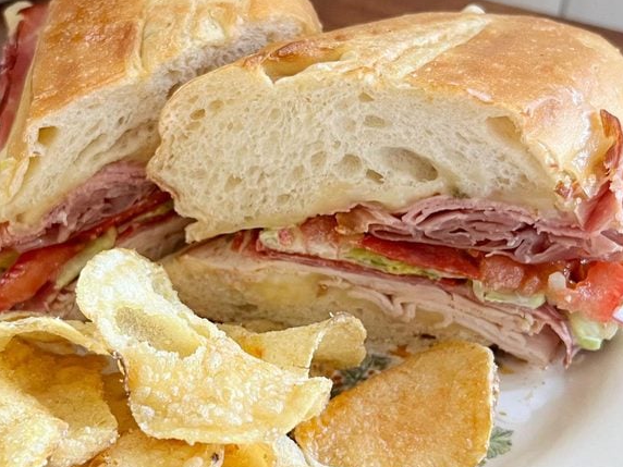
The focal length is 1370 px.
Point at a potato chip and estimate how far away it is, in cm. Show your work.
Pixel: (187, 360)
Edges: (81, 278), (285, 432)
Size in the image = sqrt((285 - 81)**2 + (432 - 278)**2) = 256 px
Actual size ~ 4.7 cm
Depth = focal length * actual size / size in the image = 1370 * 4.7 / 256 = 25.2 cm
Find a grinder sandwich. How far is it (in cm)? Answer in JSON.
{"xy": [424, 184], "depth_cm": 29.7}
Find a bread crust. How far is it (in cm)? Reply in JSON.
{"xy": [396, 122], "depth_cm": 28.9}
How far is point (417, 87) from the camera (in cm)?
28.0
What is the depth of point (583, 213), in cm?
28.3
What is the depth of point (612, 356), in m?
0.300
